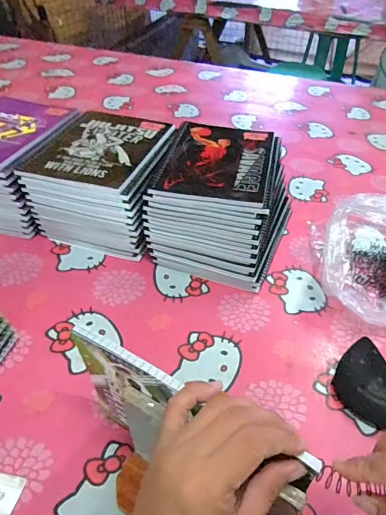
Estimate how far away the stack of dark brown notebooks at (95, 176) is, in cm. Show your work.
Opposite edges: (14, 169), (141, 201)
Actual span ≈ 20.2 cm
Span in pixels = sqrt((141 - 14)^2 + (201 - 169)^2) = 131 px
Focal length ≈ 390 px
Distance = focal length * actual span / span in pixels = 390 * 20.2 / 131 = 60.1 cm
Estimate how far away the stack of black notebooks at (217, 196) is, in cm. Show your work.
Opposite edges: (220, 126), (220, 284)
Actual span ≈ 23.7 cm
Span in pixels = 284 - 126 = 158 px
Distance = focal length * actual span / span in pixels = 390 * 23.7 / 158 = 58.5 cm
